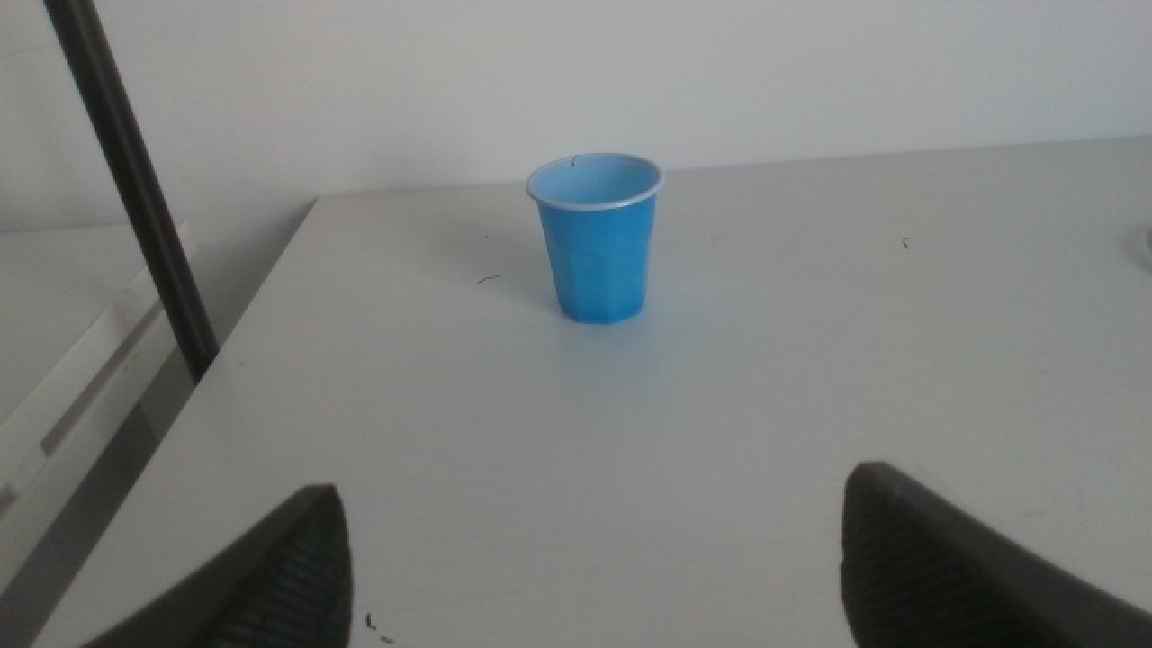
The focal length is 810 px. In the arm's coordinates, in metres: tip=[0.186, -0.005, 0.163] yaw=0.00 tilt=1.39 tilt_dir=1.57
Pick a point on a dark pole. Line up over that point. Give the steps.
Dark pole: at (135, 189)
Going straight down, the gripper lands: below the image
Offset right in the image: about -0.224 m
Offset up in the image: about 0.300 m
Image right, in the arm's axes = (cos(yaw), sin(yaw)) = (cos(0.00), sin(0.00)) = (1.000, 0.000)
Image up, in the arm's axes = (-sin(yaw), cos(yaw)) = (0.000, 1.000)
Move = offset right * image right + offset up * image up = -0.224 * (1.000, 0.000) + 0.300 * (0.000, 1.000) = (-0.224, 0.300) m
New position = tip + move = (0.186, -0.005) + (-0.224, 0.300) = (-0.038, 0.295) m
Distance to move = sqrt((-0.224)^2 + 0.300^2) = 0.374 m
Lined up before the move (within 0.02 m)? 0.374 >= 0.02, so no
